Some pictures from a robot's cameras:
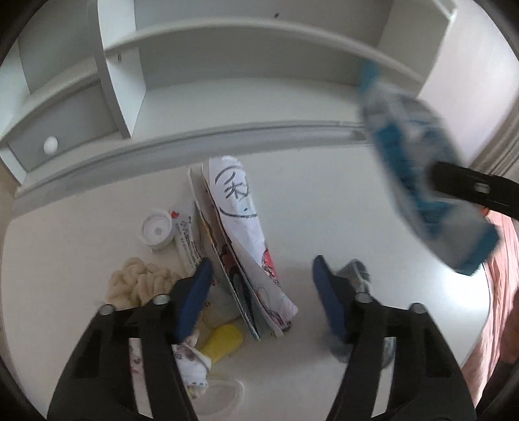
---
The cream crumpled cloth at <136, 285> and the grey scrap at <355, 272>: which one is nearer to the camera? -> The cream crumpled cloth.
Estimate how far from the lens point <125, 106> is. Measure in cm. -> 17.9cm.
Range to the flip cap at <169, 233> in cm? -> 14.7cm.
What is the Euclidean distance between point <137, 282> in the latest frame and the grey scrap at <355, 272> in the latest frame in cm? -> 16.1cm.
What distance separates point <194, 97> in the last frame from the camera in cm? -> 26.6cm.
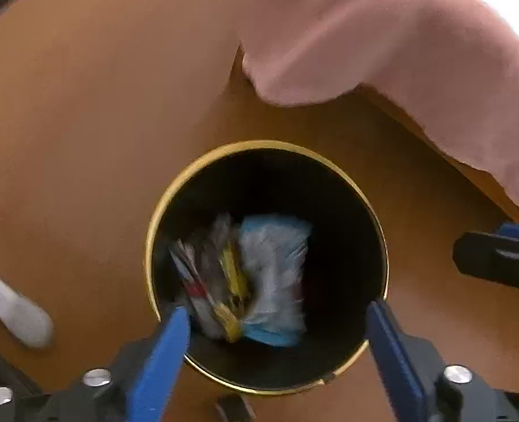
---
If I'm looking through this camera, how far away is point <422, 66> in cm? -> 33.2cm.
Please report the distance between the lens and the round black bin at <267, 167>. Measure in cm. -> 40.0cm.
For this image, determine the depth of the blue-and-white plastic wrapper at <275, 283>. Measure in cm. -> 44.6cm.
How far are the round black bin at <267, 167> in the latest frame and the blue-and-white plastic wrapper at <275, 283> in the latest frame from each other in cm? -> 15.0cm.
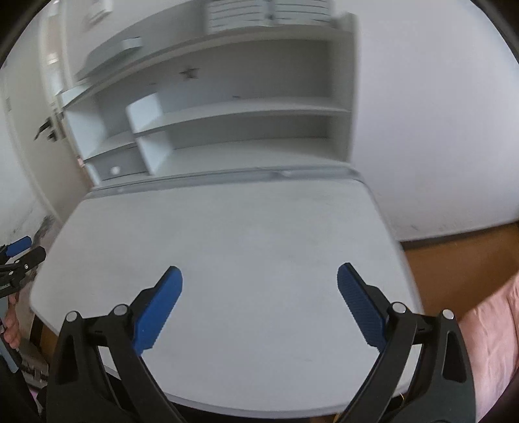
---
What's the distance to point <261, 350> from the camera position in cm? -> 17.6cm.
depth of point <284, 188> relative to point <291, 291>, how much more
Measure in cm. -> 14.2cm.
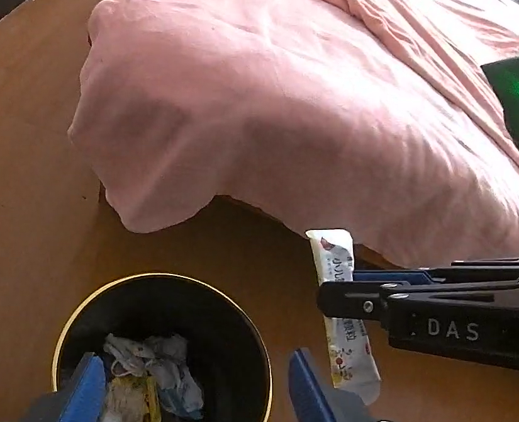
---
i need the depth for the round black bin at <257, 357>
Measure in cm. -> 43.8cm.
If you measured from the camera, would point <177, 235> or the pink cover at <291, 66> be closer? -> The pink cover at <291, 66>.
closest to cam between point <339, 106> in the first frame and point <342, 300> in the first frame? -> Point <342, 300> in the first frame.
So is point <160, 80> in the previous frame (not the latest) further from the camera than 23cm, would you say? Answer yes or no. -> Yes.
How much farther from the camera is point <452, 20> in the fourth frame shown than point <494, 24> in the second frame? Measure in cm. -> 107.4cm.
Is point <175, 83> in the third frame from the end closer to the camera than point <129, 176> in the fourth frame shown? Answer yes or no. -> No.
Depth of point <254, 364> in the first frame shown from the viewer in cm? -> 11.6cm.
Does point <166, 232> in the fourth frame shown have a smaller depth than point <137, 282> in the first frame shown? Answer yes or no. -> No.
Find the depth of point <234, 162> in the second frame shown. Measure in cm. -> 37.3cm.
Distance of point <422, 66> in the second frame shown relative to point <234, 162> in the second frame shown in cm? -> 23.3cm.
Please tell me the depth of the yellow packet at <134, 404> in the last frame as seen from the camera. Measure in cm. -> 48.4cm.
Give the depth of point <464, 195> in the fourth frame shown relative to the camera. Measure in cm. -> 48.6cm.
